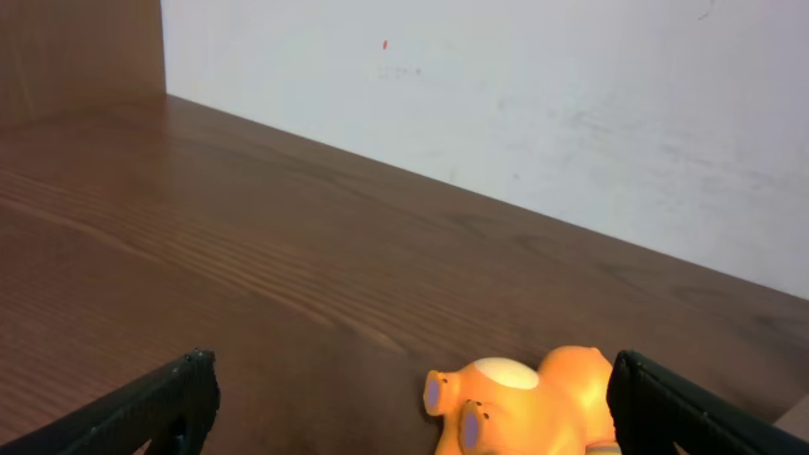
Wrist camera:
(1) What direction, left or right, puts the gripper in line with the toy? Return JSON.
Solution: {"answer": "right"}
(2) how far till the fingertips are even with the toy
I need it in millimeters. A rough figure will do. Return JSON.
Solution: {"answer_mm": 81}
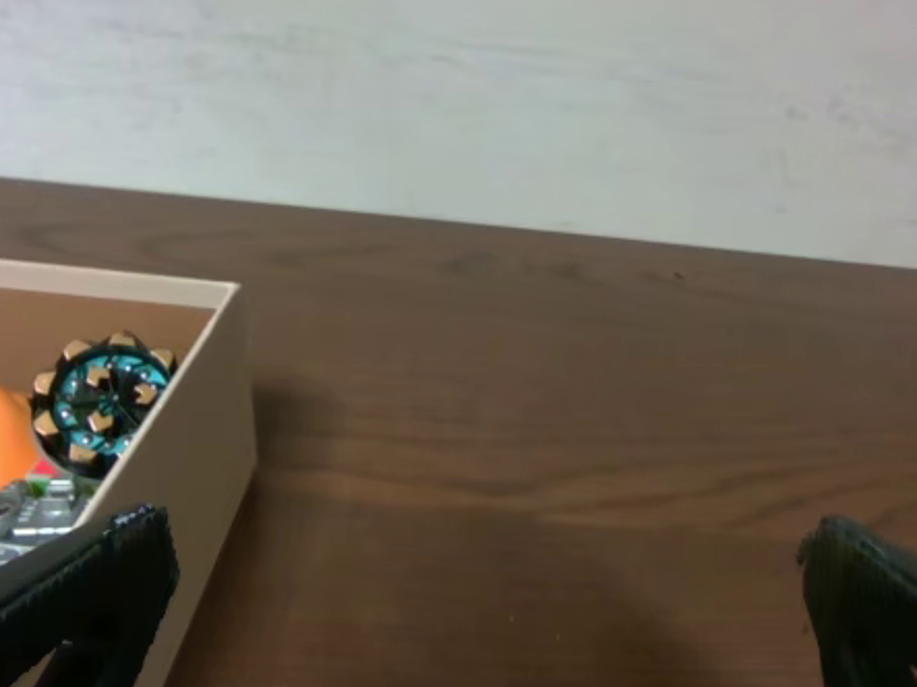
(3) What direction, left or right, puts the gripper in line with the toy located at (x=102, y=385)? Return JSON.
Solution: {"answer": "left"}
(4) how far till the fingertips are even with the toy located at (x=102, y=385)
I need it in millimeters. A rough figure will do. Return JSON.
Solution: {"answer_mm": 122}
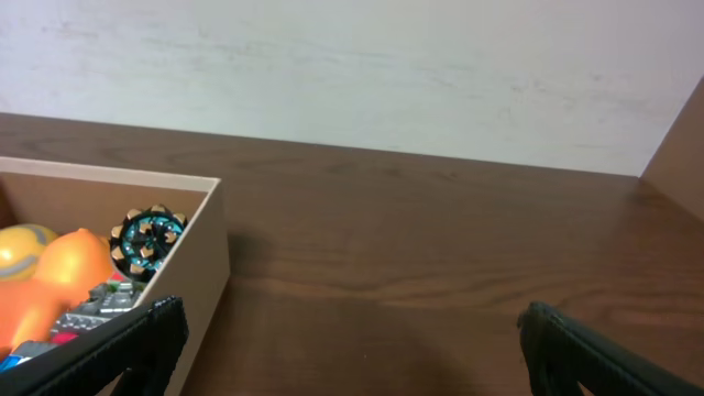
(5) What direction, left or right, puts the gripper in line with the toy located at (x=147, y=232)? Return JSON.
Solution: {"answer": "left"}
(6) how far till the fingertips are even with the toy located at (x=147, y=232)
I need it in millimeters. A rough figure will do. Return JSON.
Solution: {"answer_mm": 122}
